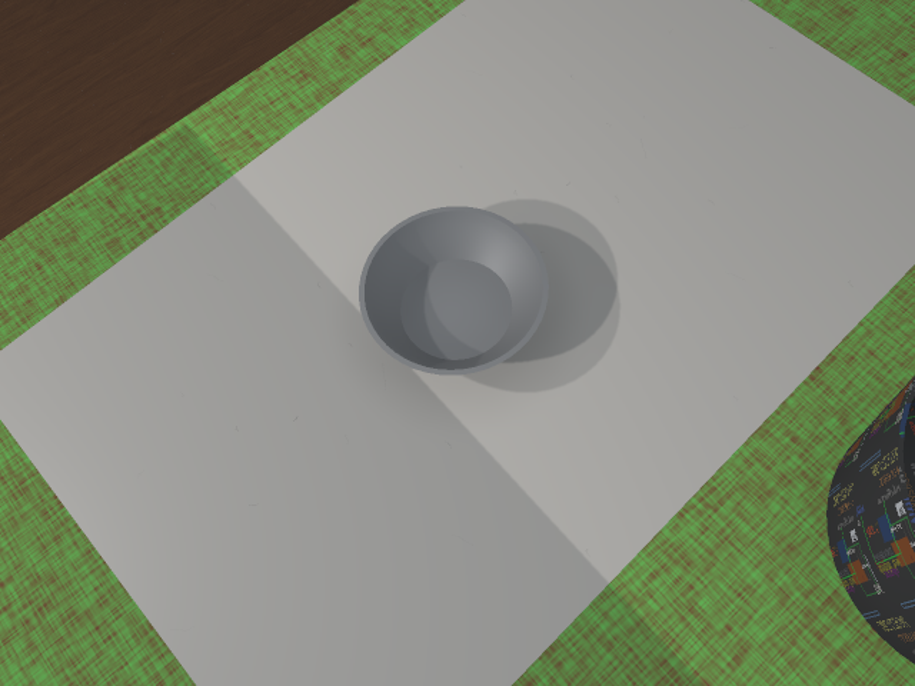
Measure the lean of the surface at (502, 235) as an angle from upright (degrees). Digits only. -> 29
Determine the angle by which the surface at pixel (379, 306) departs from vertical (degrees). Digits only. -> 33
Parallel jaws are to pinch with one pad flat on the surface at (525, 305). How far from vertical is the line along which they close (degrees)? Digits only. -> 56
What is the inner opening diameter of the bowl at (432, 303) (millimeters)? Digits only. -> 110
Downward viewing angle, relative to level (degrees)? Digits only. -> 66
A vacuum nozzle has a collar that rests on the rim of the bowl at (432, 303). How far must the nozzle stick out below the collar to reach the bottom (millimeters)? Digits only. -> 30
